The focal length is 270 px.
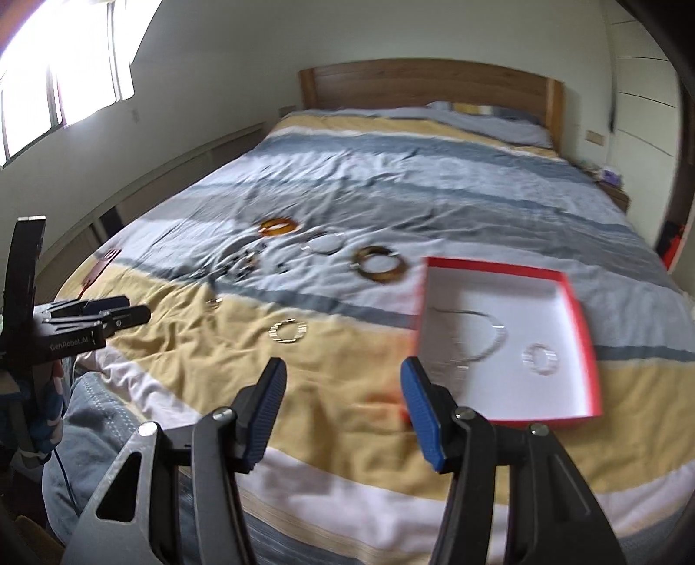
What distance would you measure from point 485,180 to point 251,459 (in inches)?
31.41

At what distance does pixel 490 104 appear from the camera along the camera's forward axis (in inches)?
46.42

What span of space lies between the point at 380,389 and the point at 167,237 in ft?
1.987

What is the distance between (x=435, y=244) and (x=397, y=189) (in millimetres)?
254

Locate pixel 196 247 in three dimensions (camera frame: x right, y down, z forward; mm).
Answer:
(-302, -92, 485)

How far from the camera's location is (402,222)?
1.531 feet

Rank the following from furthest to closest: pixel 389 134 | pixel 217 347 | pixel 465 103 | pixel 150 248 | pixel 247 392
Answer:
pixel 465 103, pixel 389 134, pixel 150 248, pixel 217 347, pixel 247 392

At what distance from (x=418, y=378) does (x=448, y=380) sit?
0.168 m

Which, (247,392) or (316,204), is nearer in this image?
(247,392)

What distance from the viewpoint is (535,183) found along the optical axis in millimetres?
619

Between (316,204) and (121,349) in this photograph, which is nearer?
(121,349)

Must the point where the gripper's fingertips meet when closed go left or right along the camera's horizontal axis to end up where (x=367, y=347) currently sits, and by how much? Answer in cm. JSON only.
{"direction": "right", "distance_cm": 2.5}

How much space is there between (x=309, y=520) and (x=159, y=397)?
21.8 cm

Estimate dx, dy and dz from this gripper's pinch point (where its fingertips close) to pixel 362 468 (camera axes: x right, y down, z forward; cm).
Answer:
(1.5, 11.4, 6.3)

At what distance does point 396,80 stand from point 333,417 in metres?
1.883

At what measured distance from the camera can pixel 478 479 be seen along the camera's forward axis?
4.7 centimetres

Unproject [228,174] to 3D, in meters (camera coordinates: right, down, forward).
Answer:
(-0.453, -0.464, 0.903)

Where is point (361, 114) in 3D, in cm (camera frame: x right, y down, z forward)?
(10.3, -102.5, 128.9)

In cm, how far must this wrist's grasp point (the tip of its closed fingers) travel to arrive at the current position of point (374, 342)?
16.1

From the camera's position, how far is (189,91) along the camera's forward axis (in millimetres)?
1129

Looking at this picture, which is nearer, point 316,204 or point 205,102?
point 316,204

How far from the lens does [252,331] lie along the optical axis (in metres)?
0.314

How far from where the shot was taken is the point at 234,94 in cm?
148.2

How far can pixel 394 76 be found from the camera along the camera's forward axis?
1294 millimetres

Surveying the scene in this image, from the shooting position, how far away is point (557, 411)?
0.621ft

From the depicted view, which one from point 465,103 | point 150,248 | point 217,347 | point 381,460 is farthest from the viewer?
point 465,103

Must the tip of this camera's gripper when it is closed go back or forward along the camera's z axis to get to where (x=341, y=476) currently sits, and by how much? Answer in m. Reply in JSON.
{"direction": "forward", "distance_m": 0.059}
